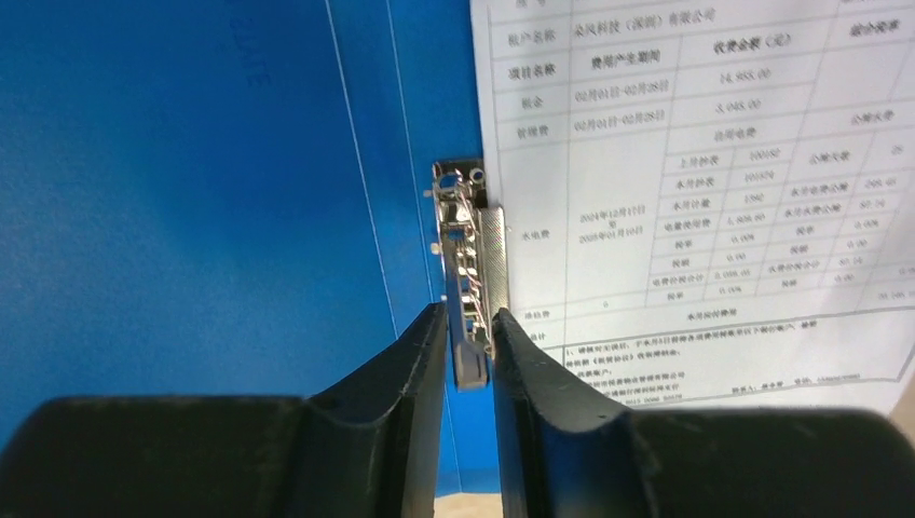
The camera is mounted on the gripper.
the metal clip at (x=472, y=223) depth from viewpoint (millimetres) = 173
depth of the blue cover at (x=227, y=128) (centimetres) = 16.2
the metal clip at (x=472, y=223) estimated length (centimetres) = 8.9
